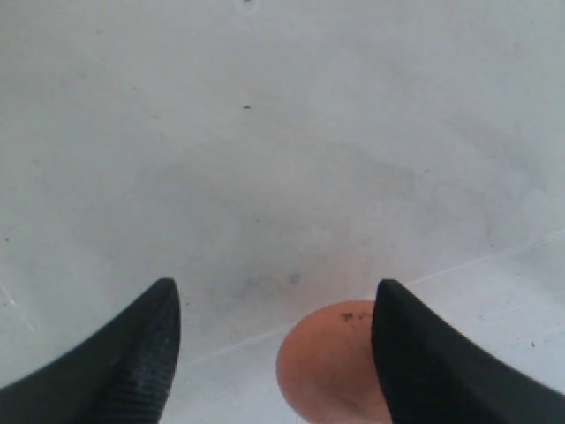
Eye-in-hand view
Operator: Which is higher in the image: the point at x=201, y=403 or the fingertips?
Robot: the fingertips
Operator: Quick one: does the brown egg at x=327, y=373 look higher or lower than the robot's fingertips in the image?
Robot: lower
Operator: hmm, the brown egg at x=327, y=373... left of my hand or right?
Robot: right
